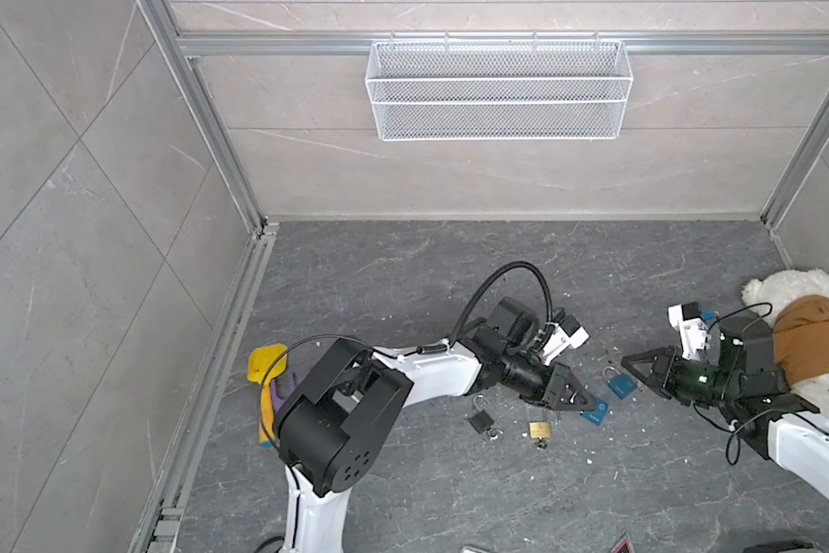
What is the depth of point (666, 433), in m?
0.915
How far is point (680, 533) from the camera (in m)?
0.819
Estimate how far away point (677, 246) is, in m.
1.189
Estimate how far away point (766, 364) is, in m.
0.679
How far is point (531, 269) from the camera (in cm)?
82.2
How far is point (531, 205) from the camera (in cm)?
124.2
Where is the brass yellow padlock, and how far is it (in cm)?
(539, 430), 91.1 cm
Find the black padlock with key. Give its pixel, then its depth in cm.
(482, 422), 91.7 cm
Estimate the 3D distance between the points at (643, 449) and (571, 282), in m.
0.359
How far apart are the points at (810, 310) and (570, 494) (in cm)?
54.1
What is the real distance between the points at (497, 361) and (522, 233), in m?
0.510
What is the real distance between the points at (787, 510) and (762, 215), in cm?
68.8
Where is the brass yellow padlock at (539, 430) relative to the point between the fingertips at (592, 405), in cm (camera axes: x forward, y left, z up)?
6.3, 7.8, -5.7
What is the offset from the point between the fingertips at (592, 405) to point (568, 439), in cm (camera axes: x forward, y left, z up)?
5.9, 2.9, -7.2
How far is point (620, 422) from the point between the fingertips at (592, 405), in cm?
11.5
